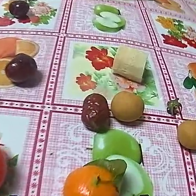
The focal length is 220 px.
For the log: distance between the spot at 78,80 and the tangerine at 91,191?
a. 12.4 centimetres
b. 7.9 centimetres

a

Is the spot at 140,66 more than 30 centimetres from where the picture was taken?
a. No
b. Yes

a

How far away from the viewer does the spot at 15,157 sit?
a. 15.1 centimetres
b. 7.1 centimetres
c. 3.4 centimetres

a

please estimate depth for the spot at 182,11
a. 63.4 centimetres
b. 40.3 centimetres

b

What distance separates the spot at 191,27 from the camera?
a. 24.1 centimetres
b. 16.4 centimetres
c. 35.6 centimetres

c

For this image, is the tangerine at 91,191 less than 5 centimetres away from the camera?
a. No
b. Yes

a

